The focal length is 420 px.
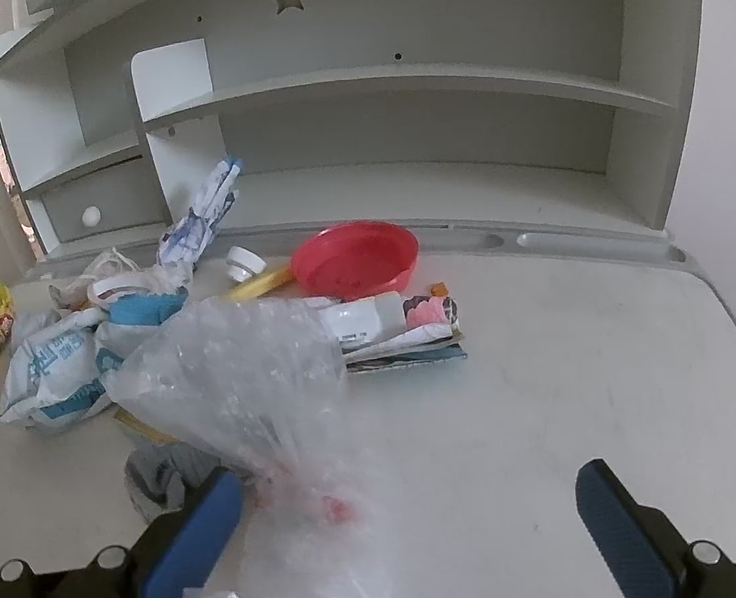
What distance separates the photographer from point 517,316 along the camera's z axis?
9.83 inches

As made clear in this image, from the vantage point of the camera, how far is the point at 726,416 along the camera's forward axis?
0.164m

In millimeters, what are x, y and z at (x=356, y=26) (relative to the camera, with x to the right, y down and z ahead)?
(-22, -310, 394)

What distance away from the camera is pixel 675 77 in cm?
25.5

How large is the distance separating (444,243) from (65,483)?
32.0 cm

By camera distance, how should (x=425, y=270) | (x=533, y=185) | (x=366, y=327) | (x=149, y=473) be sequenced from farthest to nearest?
1. (x=533, y=185)
2. (x=425, y=270)
3. (x=366, y=327)
4. (x=149, y=473)

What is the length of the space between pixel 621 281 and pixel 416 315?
17.1cm

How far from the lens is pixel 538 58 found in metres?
0.379

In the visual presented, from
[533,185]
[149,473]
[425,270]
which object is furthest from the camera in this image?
[533,185]

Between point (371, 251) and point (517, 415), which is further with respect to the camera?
point (371, 251)

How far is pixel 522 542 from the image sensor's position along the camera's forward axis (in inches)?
5.51

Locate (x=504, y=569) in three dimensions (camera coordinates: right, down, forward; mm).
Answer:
(53, 106, 132)

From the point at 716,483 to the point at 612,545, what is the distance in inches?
5.53

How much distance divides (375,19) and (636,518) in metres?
0.487

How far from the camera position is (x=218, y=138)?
478 mm

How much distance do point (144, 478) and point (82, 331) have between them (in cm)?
11.9

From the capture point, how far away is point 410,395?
0.688 feet

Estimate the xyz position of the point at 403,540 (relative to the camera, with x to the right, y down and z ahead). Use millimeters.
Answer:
(13, 98, 148)

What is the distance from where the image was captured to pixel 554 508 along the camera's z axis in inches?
5.89

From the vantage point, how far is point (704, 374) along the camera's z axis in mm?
190

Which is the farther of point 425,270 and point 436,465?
point 425,270

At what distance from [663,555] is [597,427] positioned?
0.140 m
